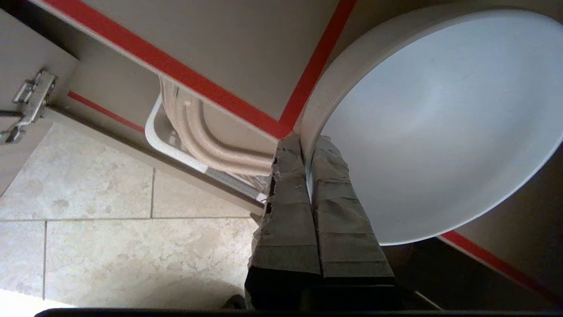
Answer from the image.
Can you tell how far the spot at column 44, row 236 is from the camera (inches)?
=> 21.3 inches
Estimate the camera's range to the spot at column 228, row 274. [inches]
=> 27.1 inches
Would the spot at column 75, row 248 be more than 10 inches from the camera in this shot? Write 1 for yes and 0 for no.
=> 1
Which has more distance from the camera: the spot at column 159, row 127 or the spot at column 99, row 296?
=> The spot at column 99, row 296
